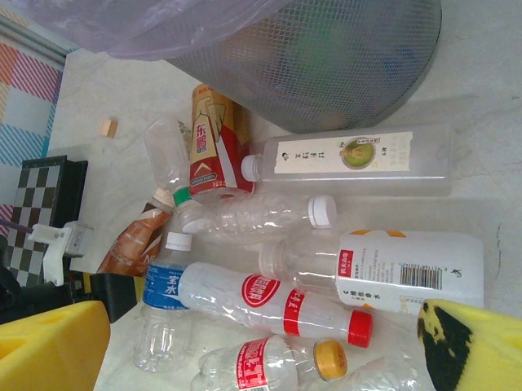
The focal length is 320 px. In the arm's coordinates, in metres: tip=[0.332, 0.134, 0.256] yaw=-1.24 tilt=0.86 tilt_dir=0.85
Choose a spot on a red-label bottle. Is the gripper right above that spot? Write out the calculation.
Red-label bottle: pixel (276, 301)
Going straight down, the gripper lands at: (379, 294)
Offset right in the image ≈ -0.099 m
Offset up in the image ≈ -0.008 m
Image right, in the arm's axes = (cos(yaw), sin(yaw)) = (cos(-1.24), sin(-1.24)) = (0.325, -0.946)
Image up, in the arm's axes = (-sin(yaw), cos(yaw)) = (0.946, 0.325)
Move = offset right · image right + offset up · image up = -0.099 · (0.325, -0.946) + (-0.008) · (0.946, 0.325) = (-0.040, 0.091) m
New position = tip + move = (0.332, 0.134) + (-0.040, 0.091) = (0.292, 0.225) m
Distance to move = √((-0.040)² + 0.091²) = 0.099 m
Lined up (within 0.02 m)? 0.099 ≥ 0.02, so no
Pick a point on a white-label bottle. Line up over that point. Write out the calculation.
White-label bottle: pixel (408, 270)
Going straight down, the gripper lands at: (379, 294)
Offset right in the image ≈ 0.022 m
Offset up in the image ≈ 0.017 m
Image right, in the arm's axes = (cos(yaw), sin(yaw)) = (cos(-1.24), sin(-1.24)) = (0.325, -0.946)
Image up, in the arm's axes = (-sin(yaw), cos(yaw)) = (0.946, 0.325)
Move = offset right · image right + offset up · image up = 0.022 · (0.325, -0.946) + 0.017 · (0.946, 0.325) = (0.023, -0.015) m
New position = tip + move = (0.332, 0.134) + (0.023, -0.015) = (0.355, 0.119) m
Distance to move = √(0.023² + (-0.015)²) = 0.027 m
Already lined up (within 0.02 m)? 0.027 ≥ 0.02, so no
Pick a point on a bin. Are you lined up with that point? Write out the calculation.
Bin: pixel (326, 56)
Going straight down, the gripper lands at: (379, 294)
Offset right in the image ≈ -0.001 m
Offset up in the image ≈ 0.153 m
Image right, in the arm's axes = (cos(yaw), sin(yaw)) = (cos(-1.24), sin(-1.24)) = (0.325, -0.946)
Image up, in the arm's axes = (-sin(yaw), cos(yaw)) = (0.946, 0.325)
Move = offset right · image right + offset up · image up = -0.001 · (0.325, -0.946) + 0.153 · (0.946, 0.325) = (0.144, 0.051) m
New position = tip + move = (0.332, 0.134) + (0.144, 0.051) = (0.476, 0.185) m
Distance to move = √(0.144² + 0.051²) = 0.153 m
Lined up (within 0.02 m)? 0.153 ≥ 0.02, so no
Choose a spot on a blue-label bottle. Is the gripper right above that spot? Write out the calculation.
Blue-label bottle: pixel (162, 285)
Going straight down, the gripper lands at: (379, 294)
Offset right in the image ≈ -0.241 m
Offset up in the image ≈ 0.008 m
Image right, in the arm's axes = (cos(yaw), sin(yaw)) = (cos(-1.24), sin(-1.24)) = (0.325, -0.946)
Image up, in the arm's axes = (-sin(yaw), cos(yaw)) = (0.946, 0.325)
Move = offset right · image right + offset up · image up = -0.241 · (0.325, -0.946) + 0.008 · (0.946, 0.325) = (-0.071, 0.231) m
New position = tip + move = (0.332, 0.134) + (-0.071, 0.231) = (0.261, 0.365) m
Distance to move = √((-0.071)² + 0.231²) = 0.242 m
Lined up (within 0.02 m)? 0.242 ≥ 0.02, so no
